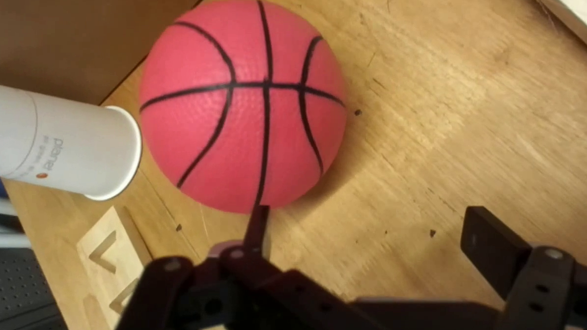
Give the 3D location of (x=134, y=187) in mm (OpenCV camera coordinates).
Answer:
(-142, 21, 325)

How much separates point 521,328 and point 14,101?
310 millimetres

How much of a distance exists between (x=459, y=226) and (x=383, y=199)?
0.047 m

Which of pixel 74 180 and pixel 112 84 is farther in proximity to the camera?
pixel 112 84

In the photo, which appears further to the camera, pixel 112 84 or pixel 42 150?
pixel 112 84

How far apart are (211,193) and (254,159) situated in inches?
1.26

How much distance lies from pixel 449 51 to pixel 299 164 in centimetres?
12.9

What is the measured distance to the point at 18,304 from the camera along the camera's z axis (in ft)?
2.532

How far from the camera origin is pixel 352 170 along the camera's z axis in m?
0.245

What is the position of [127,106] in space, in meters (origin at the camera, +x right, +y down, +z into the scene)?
(-0.156, -0.055, 0.344)

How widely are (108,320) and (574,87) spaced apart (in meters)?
0.359

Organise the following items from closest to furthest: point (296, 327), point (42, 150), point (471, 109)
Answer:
point (296, 327) < point (471, 109) < point (42, 150)

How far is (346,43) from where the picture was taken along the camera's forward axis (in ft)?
0.858

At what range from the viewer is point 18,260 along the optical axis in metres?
0.906

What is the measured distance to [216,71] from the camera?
0.549 feet

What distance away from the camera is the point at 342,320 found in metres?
0.078

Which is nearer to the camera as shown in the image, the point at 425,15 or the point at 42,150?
the point at 425,15

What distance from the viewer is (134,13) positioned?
29.5cm

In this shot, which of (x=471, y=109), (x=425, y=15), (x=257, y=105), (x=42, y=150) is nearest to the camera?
(x=257, y=105)

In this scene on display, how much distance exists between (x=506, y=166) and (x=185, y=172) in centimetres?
18.1

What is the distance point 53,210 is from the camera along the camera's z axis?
36.4cm

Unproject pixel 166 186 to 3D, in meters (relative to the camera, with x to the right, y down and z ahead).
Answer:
(-0.109, 0.018, 0.310)

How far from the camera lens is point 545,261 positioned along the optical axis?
4.32 inches
